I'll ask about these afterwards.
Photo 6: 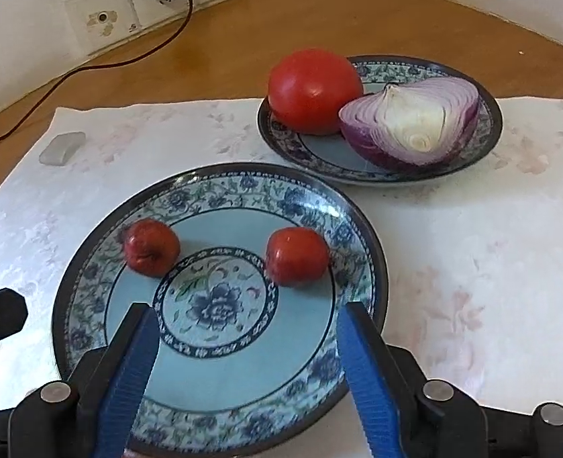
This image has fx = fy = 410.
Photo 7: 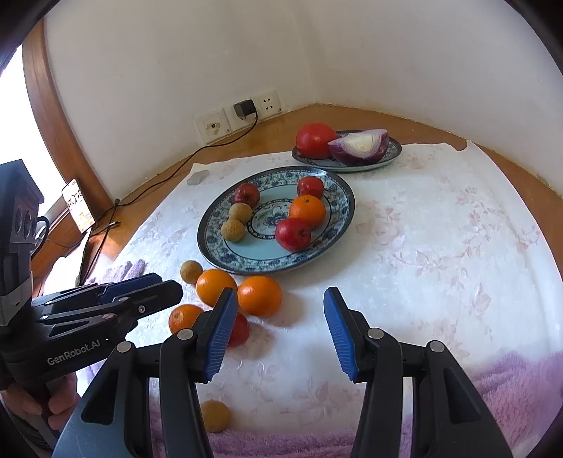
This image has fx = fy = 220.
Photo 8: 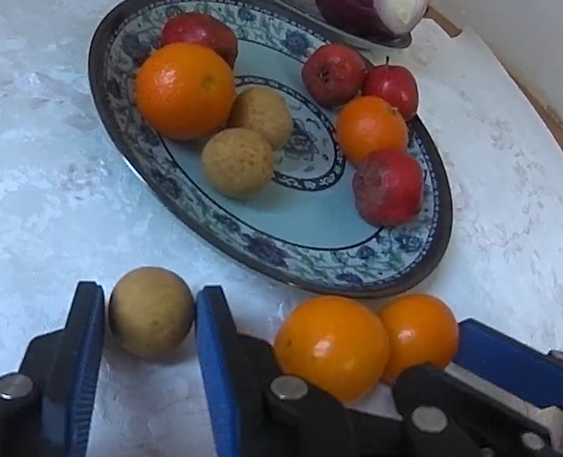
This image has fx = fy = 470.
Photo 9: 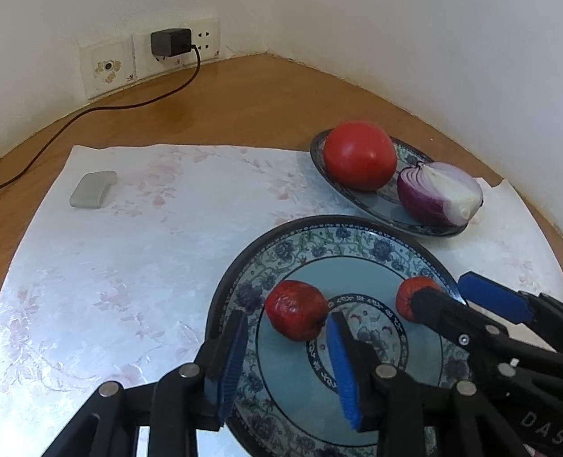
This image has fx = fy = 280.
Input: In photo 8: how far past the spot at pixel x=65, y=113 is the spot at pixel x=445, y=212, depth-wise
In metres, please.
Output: 0.056
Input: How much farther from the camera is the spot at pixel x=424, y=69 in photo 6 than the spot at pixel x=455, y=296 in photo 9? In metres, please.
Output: 0.154
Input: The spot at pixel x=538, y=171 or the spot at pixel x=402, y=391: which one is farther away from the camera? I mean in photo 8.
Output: spot at pixel x=538, y=171
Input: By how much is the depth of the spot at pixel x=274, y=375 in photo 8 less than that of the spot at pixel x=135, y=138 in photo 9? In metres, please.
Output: 0.166
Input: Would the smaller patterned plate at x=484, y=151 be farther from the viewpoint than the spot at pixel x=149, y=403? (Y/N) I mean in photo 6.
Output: Y
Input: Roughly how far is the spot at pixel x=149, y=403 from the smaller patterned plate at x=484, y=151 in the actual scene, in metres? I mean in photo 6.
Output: 0.228
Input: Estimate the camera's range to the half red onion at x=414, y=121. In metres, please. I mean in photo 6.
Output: 0.203
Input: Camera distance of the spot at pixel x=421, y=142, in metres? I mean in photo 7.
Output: 0.318
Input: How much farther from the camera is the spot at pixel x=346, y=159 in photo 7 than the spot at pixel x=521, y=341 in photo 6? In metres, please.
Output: 0.084
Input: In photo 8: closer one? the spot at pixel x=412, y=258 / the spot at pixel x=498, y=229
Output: spot at pixel x=412, y=258
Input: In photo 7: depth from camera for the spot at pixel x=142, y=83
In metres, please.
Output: 0.377
